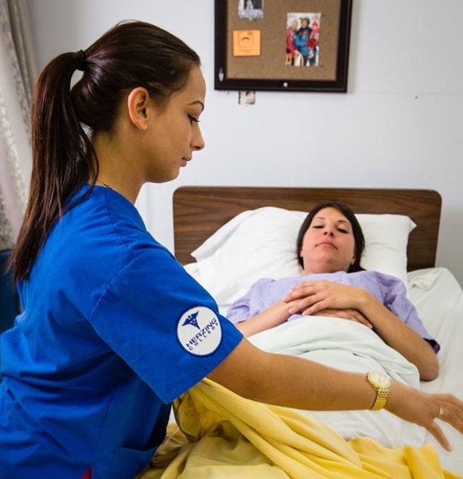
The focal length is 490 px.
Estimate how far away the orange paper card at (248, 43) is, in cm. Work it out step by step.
Endpoints: (232, 43), (261, 43)
Physical span: about 12.7 cm
Span in the image = 261 - 232 = 29 px
Depth = focal length * physical span / span in the image = 490 * 12.7 / 29 = 214.6 cm
